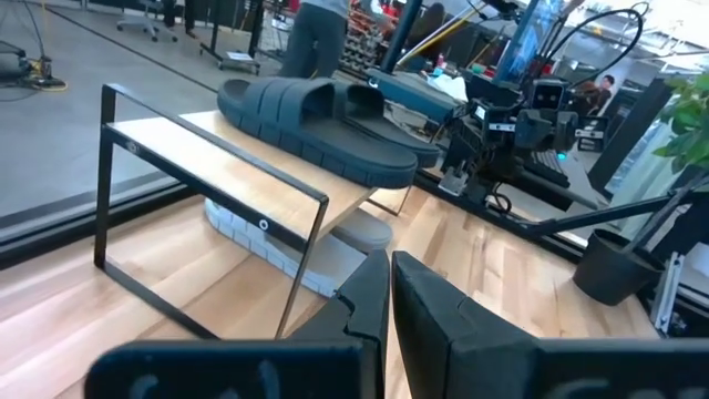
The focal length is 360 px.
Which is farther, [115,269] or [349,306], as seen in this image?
[115,269]

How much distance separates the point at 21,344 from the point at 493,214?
0.749 m

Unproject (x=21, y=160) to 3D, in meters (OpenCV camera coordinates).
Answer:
(-1.585, -0.203, 1.674)

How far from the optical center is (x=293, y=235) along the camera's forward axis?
24.2 centimetres

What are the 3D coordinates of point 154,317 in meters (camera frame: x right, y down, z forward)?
(-0.180, 0.101, 0.315)

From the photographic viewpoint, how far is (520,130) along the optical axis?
22.48 inches

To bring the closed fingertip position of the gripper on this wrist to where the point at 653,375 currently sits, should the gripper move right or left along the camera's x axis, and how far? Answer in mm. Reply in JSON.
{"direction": "right", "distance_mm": 19}

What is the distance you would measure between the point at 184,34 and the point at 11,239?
5.476 m

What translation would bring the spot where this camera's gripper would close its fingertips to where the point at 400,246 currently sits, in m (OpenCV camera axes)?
(0.057, 0.049, 0.455)

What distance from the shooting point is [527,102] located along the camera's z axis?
1.979 feet

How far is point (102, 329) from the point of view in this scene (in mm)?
290

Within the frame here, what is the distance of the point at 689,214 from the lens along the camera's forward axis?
25.04 inches

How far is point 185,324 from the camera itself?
0.320 metres

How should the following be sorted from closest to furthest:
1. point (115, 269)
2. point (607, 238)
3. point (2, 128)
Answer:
point (115, 269)
point (607, 238)
point (2, 128)

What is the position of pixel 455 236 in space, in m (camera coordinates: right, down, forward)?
(0.181, 0.061, 0.661)

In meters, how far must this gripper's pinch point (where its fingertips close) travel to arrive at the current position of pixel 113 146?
0.280

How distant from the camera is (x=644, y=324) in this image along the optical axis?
24.24 inches

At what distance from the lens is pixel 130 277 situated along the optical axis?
34.0 cm

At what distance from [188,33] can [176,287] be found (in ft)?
17.584

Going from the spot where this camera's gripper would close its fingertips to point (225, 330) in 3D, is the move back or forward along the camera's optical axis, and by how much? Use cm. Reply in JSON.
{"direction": "forward", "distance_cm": 22.0}

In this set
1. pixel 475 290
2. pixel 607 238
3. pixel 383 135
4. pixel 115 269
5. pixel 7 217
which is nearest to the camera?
pixel 115 269

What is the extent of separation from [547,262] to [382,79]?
28.64 inches

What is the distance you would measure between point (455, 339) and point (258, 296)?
35.1 centimetres

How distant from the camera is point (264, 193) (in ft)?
0.898

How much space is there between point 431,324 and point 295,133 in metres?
0.296

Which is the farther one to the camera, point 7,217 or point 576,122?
point 7,217

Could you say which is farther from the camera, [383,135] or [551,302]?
[551,302]
